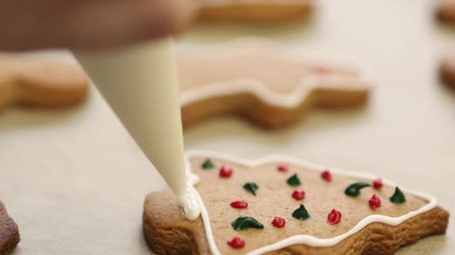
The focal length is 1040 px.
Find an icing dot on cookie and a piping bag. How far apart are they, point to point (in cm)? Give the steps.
Icing dot on cookie: at (246, 223), depth ≈ 31.9 cm
Piping bag: at (147, 107), depth ≈ 28.3 cm
Offset in the image plane ≈ 4.6 cm
Depth offset = 31.9 - 28.3 = 3.6 cm
Straight-line distance = √(offset in the image plane² + depth offset²) = √(4.6² + 3.6²) = 5.8 cm
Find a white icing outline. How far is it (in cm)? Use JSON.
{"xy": [296, 238], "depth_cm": 31.5}
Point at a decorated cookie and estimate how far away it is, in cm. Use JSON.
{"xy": [260, 84], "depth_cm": 41.0}
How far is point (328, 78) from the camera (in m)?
0.42
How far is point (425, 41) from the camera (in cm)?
48.1
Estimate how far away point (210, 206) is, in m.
0.33
